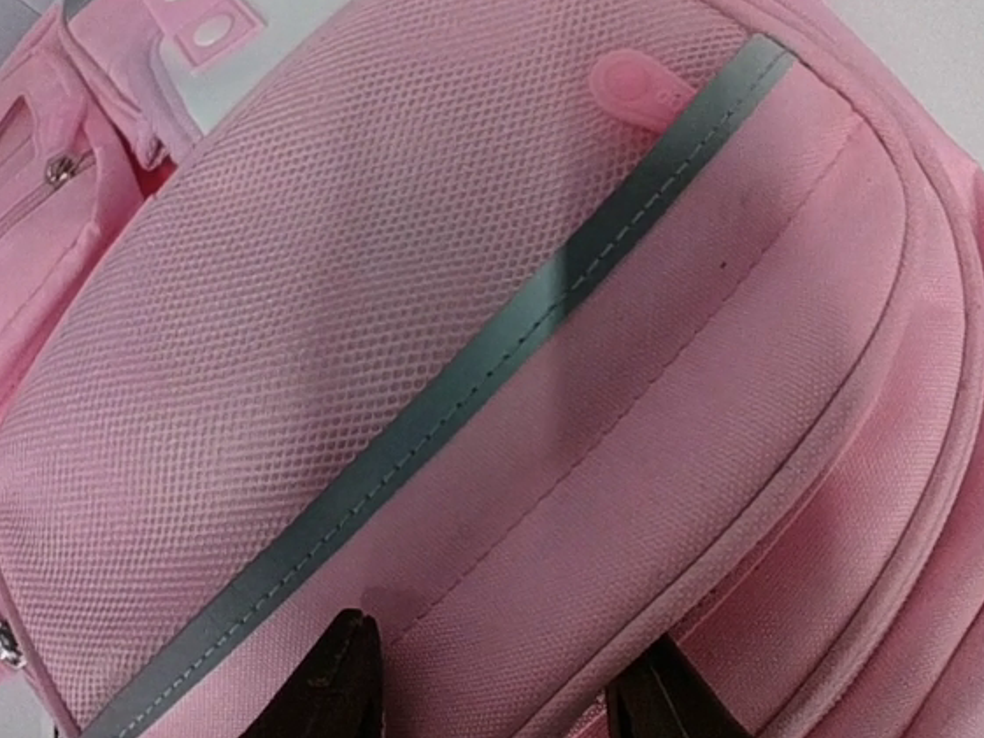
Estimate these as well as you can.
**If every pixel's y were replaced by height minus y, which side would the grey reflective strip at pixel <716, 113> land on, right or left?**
Right.

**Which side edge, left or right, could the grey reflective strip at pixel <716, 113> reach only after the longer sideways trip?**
Left.

